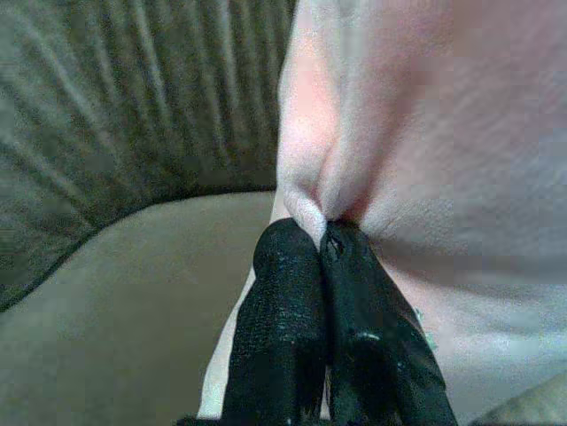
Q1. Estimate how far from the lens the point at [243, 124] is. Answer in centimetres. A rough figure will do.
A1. 50 cm

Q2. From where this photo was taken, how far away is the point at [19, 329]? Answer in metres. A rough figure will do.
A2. 0.40 m

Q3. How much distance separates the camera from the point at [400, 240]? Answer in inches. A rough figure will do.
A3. 3 in

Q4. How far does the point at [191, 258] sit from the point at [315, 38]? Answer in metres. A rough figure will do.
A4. 0.41 m

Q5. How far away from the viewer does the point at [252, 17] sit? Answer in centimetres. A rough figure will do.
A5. 45 cm

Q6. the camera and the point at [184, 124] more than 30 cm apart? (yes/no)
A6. yes

